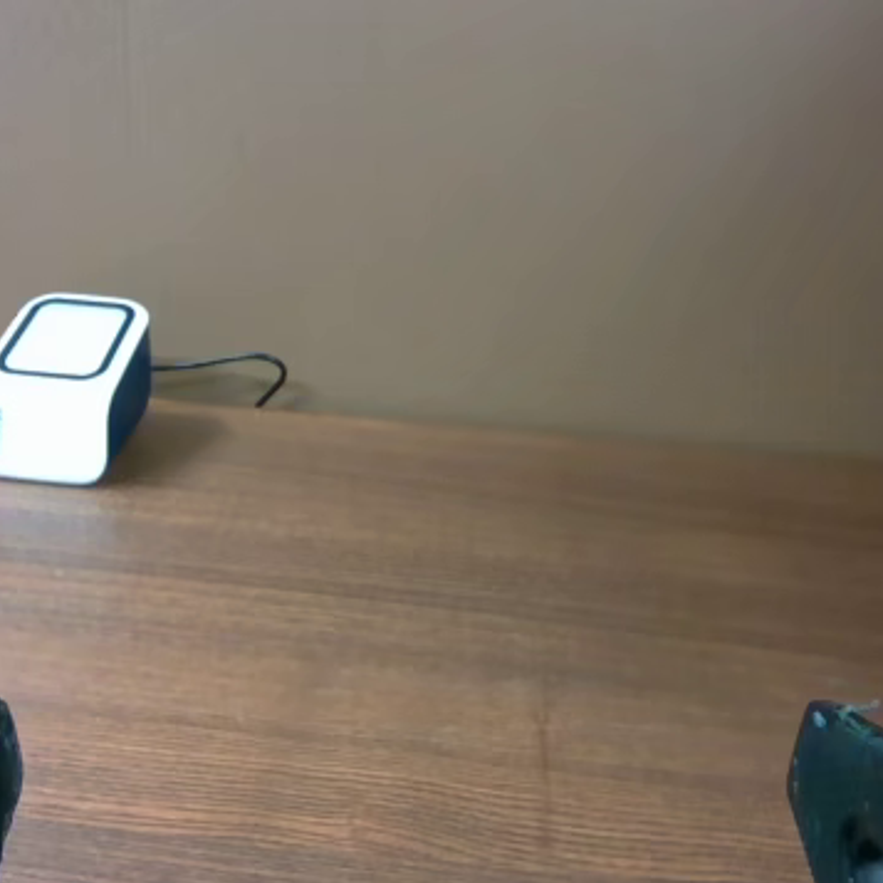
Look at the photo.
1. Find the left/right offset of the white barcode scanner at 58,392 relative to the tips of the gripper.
214mm to the left
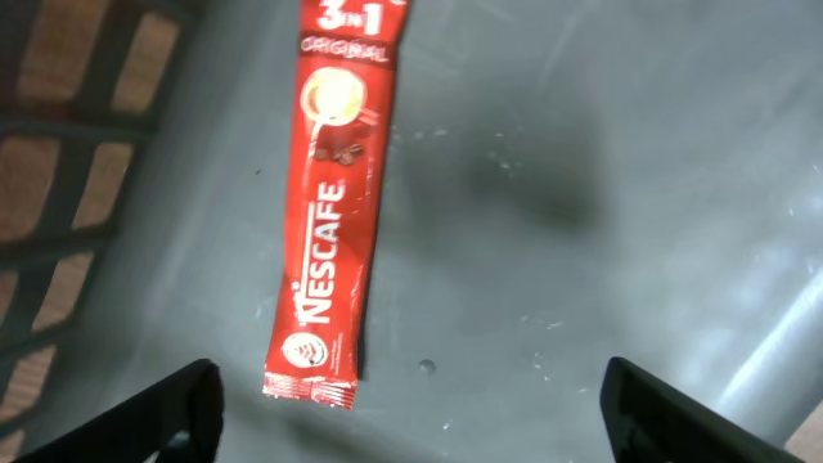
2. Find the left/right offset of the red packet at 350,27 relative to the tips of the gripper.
17mm to the left
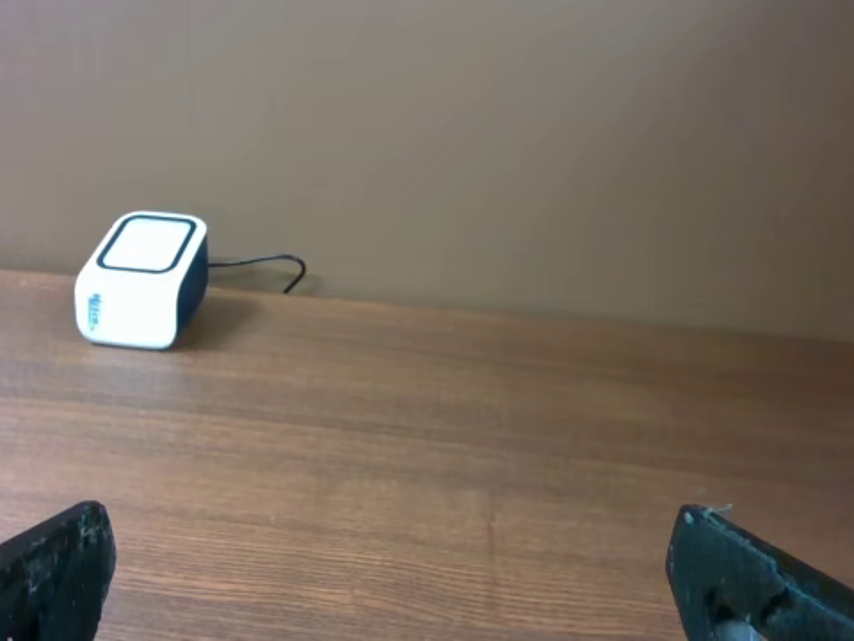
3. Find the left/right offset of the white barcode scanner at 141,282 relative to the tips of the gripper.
214mm to the left
